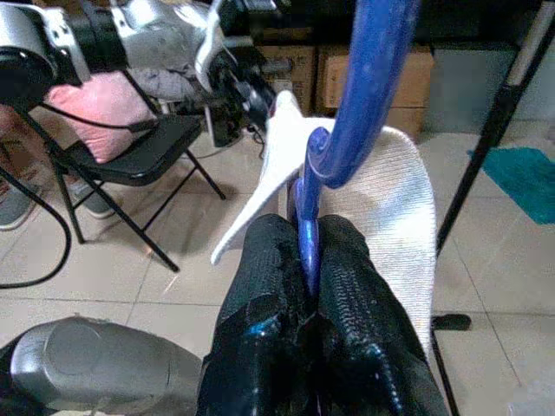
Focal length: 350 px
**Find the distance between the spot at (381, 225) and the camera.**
The spot at (381, 225) is at a depth of 116 mm.

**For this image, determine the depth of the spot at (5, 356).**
The depth of the spot at (5, 356) is 303 mm.

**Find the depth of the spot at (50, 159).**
Looking through the camera, the spot at (50, 159) is about 976 mm away.

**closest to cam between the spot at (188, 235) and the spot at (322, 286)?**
Of the spot at (188, 235) and the spot at (322, 286), the lower depth value goes to the spot at (322, 286).

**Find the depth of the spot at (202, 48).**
The distance between the lens and the spot at (202, 48) is 335 mm.

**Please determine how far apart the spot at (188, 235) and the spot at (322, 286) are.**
The real-world distance between the spot at (188, 235) and the spot at (322, 286) is approximately 1140 mm.

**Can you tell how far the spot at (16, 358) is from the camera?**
Looking through the camera, the spot at (16, 358) is about 301 mm away.

